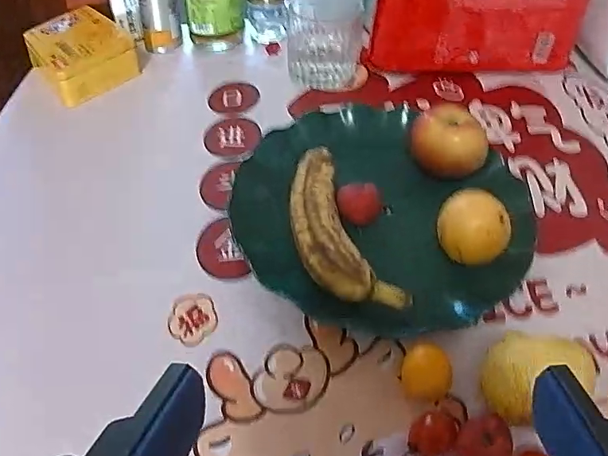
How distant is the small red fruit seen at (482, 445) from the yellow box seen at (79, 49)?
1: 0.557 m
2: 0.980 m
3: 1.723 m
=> 1: 0.557 m
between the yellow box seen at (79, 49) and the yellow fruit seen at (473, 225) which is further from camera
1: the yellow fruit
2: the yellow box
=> 2: the yellow box
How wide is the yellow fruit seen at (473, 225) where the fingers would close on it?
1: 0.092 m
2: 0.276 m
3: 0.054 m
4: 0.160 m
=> 3: 0.054 m
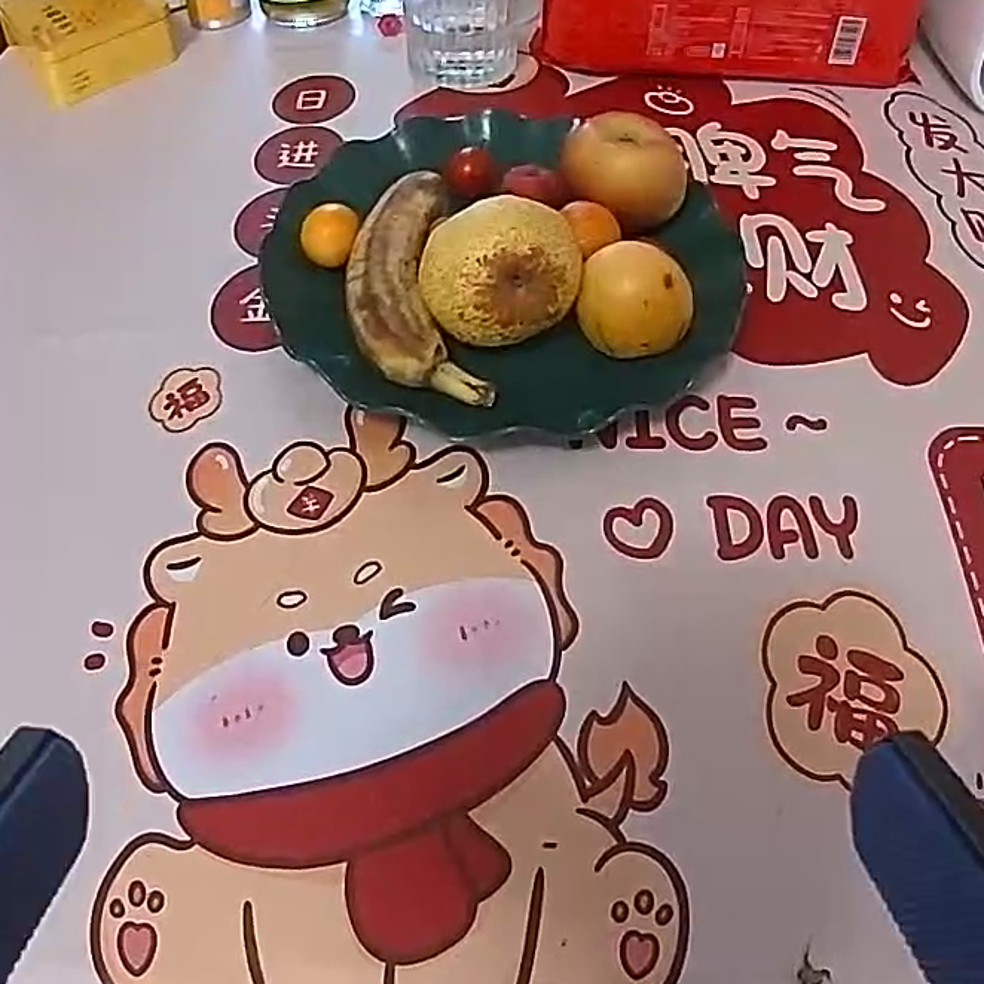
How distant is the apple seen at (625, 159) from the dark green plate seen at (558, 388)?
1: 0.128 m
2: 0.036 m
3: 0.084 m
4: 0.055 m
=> 1: 0.128 m
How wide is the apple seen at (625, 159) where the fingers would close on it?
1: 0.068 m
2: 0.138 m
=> 1: 0.068 m
